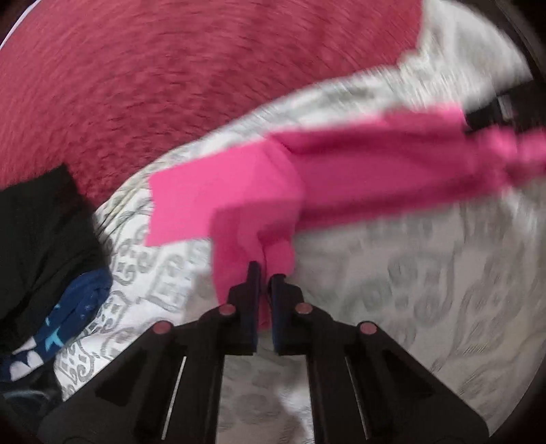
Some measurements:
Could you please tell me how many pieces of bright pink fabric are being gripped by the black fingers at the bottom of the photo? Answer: The black fingers at the bottom are gripping one piece of bright pink fabric.
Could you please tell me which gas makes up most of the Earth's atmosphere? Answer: Nitrogen makes up most of the Earth's atmosphere, at about 78 percent.
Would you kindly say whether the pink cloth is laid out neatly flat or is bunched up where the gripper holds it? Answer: Bunched up and pinched
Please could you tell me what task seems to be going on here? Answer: A gripper seems to be handling a pink piece of cloth on a bed-like surface, perhaps to spread it out or fold it.
The spot at pixel column 179, row 99 or the spot at pixel column 271, row 399: which one is nearer the camera? Answer: the spot at pixel column 271, row 399
